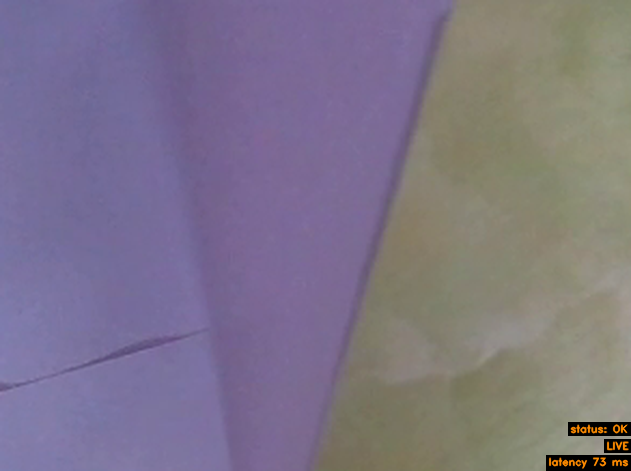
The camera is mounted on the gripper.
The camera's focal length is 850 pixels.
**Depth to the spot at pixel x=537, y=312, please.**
~110 millimetres

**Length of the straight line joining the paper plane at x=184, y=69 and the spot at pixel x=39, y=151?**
~22 millimetres

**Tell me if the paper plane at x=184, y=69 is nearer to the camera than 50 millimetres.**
no

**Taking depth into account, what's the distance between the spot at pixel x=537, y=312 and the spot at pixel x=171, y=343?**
~47 millimetres

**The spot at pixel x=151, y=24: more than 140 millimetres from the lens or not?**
no

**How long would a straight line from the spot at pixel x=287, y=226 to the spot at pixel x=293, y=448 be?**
~28 millimetres

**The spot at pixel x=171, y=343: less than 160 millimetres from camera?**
yes

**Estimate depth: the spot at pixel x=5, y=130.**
~111 millimetres

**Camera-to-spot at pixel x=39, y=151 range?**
~110 millimetres

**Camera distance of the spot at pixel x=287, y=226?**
~109 millimetres

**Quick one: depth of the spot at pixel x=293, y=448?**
~107 millimetres

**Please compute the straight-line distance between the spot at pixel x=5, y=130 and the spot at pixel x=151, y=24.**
~24 millimetres

